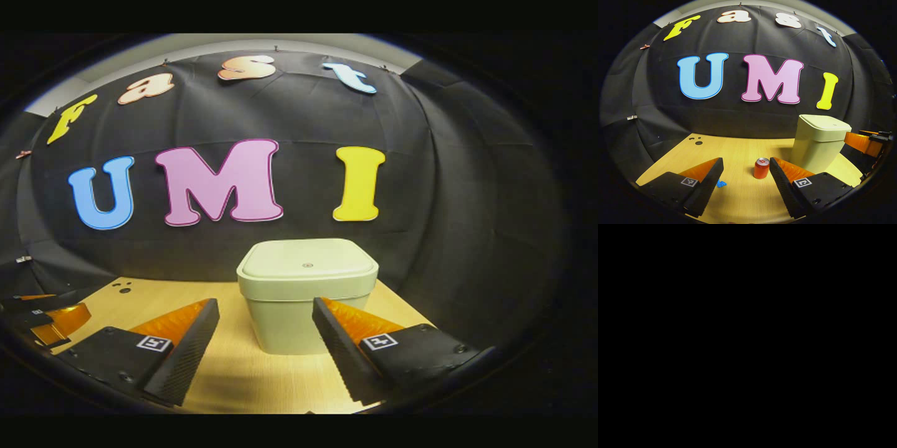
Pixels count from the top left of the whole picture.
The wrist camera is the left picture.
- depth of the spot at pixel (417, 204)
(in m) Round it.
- about 0.67 m
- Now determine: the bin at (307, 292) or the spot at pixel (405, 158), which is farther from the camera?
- the spot at pixel (405, 158)
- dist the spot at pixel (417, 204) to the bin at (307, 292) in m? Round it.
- about 0.70 m
